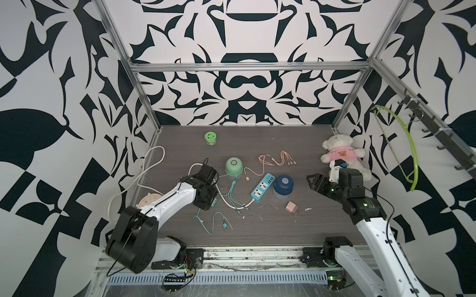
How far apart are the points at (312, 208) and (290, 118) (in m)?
0.578
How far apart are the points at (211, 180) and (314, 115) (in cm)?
83.8
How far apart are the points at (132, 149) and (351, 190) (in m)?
1.004
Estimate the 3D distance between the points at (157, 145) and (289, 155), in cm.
78.3
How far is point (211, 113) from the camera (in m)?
1.195
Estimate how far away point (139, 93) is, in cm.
102.9
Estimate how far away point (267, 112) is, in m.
1.191
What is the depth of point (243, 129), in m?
1.221
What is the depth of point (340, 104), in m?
1.144
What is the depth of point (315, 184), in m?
0.694
